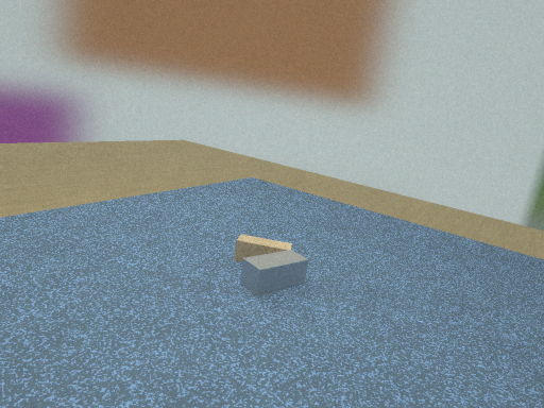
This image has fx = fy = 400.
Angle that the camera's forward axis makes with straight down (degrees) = 75
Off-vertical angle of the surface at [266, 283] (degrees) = 0
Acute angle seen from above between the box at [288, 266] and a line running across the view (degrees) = 39
